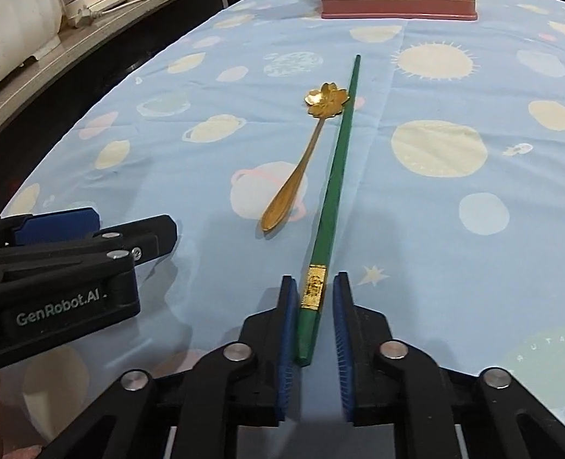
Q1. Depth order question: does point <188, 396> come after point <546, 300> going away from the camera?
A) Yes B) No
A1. B) No

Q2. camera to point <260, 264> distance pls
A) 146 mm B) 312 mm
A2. A) 146 mm

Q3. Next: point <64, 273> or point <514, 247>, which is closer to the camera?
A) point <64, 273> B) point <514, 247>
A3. A) point <64, 273>

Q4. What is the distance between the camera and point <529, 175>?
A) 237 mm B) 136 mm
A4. B) 136 mm

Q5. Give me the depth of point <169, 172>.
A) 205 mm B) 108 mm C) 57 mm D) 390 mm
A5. A) 205 mm

